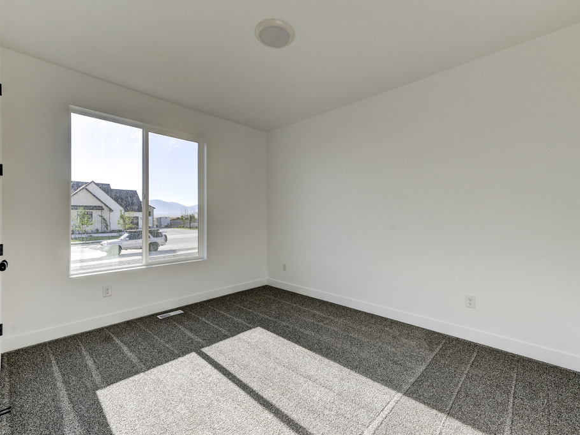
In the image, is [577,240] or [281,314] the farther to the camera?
[281,314]

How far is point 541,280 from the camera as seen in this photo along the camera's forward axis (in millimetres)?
2202

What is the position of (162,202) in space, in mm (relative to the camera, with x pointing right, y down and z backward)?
(-1644, -198, -3621)

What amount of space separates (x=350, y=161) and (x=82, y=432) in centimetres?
343

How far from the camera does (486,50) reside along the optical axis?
2389 mm

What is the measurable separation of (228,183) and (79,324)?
2422mm

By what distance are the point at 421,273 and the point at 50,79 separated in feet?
13.9

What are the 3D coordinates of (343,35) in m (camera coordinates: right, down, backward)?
(0.46, -1.53, -2.28)

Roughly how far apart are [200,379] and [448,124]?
10.5ft

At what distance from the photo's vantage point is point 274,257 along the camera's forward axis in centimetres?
466

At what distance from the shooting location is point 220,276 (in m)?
4.12

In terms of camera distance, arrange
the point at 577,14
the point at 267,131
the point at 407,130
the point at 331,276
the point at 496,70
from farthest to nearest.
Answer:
the point at 267,131 > the point at 331,276 > the point at 407,130 > the point at 496,70 > the point at 577,14

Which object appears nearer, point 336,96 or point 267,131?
point 336,96

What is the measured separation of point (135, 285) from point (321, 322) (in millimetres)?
2223

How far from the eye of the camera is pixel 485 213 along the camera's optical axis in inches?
98.0

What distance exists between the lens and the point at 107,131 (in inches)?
124

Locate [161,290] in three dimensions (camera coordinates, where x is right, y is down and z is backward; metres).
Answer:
(-1.60, 0.93, -3.52)

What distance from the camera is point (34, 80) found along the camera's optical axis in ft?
8.77

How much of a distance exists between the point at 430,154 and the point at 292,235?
7.60 ft

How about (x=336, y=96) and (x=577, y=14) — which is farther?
(x=336, y=96)

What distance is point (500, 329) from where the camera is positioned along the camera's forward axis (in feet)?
7.90

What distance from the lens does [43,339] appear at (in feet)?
8.82

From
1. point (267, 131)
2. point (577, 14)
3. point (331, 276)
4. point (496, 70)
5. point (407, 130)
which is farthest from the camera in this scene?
point (267, 131)
